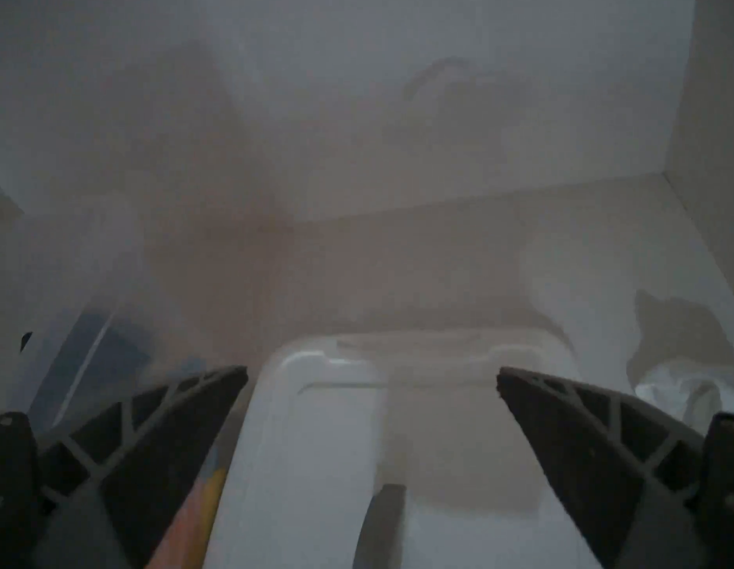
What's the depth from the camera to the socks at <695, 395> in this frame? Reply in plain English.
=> It's roughly 25.7 centimeters from the lens.
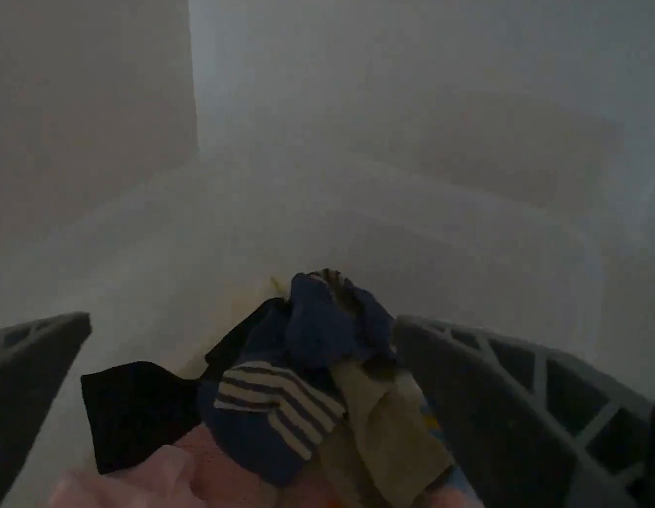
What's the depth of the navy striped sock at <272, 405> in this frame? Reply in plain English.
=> It's roughly 30.9 centimeters from the lens.
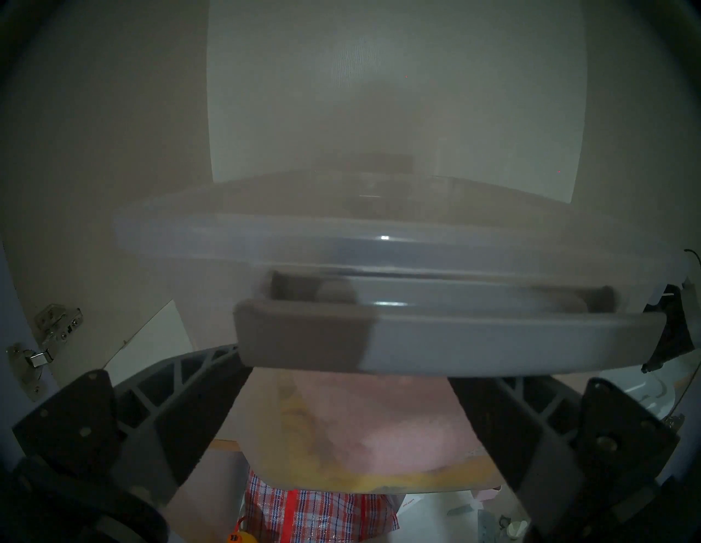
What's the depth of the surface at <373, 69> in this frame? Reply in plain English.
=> It's roughly 53.1 centimeters from the lens.
